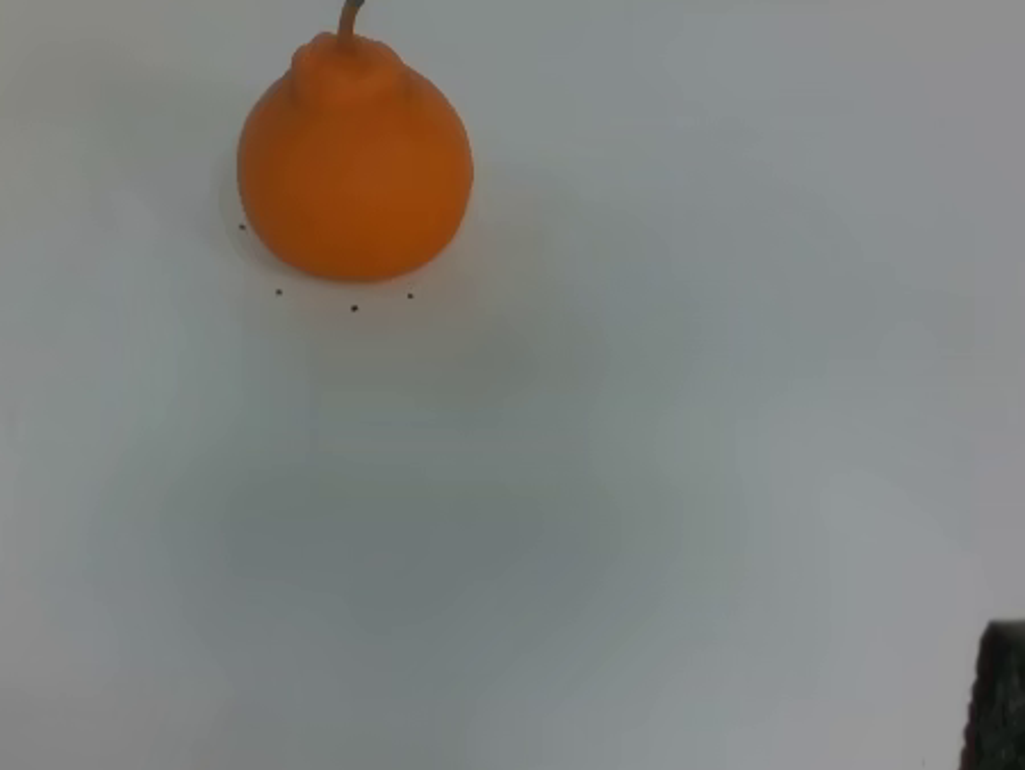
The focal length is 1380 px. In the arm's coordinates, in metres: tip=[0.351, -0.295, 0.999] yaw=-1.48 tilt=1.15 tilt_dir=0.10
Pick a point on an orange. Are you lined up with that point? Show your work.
Orange: pixel (354, 167)
Where the gripper would land if it went straight down: below the picture
Offset right in the picture: about -0.010 m
Offset up in the picture: about 0.312 m
Picture right, in the arm's axes = (cos(yaw), sin(yaw)) = (cos(-1.48), sin(-1.48)) = (0.091, -0.996)
Picture up, in the arm's axes = (-sin(yaw), cos(yaw)) = (0.996, 0.091)
Move = offset right * picture right + offset up * picture up = -0.010 * (0.091, -0.996) + 0.312 * (0.996, 0.091) = (0.310, 0.038) m
Goal = tip + move = (0.351, -0.295) + (0.310, 0.038) = (0.661, -0.257) m
Distance to move = sqrt(0.310^2 + 0.038^2) = 0.312 m
Lined up (within 0.02 m)? 0.312 >= 0.02, so no
